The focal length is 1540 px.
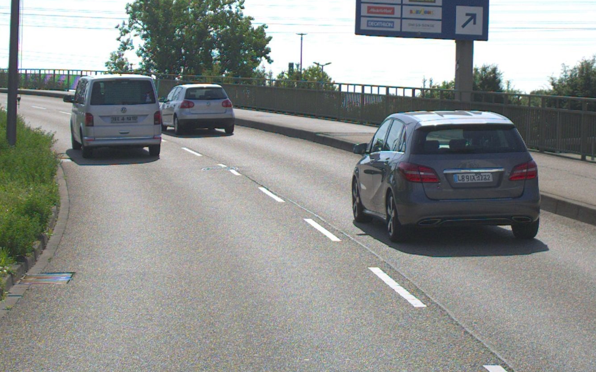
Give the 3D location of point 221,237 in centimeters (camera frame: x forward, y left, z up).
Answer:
(1936, 96, -65)

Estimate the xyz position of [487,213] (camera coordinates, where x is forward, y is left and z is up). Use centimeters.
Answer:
(1709, -210, -31)

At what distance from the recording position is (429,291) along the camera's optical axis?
13978 millimetres

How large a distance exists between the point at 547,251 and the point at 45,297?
637 cm

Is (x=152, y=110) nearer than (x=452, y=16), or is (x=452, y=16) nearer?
(x=152, y=110)

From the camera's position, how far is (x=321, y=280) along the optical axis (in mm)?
14772

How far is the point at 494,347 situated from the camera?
1068 cm

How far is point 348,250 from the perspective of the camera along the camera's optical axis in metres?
17.7

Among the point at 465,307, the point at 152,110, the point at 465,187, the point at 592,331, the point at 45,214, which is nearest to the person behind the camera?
the point at 592,331

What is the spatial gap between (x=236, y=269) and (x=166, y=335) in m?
4.56

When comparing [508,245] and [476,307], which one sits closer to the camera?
[476,307]

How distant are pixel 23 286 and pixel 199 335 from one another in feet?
11.6

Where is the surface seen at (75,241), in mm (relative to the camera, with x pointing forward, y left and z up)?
(19067, 2771, -682)

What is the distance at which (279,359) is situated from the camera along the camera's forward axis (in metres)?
10.2

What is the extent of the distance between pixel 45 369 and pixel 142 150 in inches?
1018

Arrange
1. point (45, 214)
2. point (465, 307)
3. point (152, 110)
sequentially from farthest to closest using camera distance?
point (152, 110) → point (45, 214) → point (465, 307)

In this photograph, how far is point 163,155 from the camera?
36698 mm

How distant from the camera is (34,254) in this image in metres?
16.0

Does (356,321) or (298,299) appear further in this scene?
(298,299)

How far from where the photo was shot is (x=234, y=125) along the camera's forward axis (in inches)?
1742

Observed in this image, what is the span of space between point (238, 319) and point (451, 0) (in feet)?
92.4

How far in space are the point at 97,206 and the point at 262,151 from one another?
13463 millimetres

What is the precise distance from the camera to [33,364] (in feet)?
32.5
